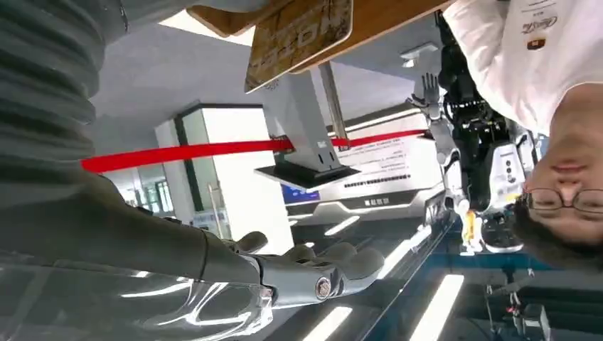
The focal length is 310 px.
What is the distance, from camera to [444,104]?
188.6 centimetres

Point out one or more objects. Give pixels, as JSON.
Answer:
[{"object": "card", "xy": [299, 32]}]
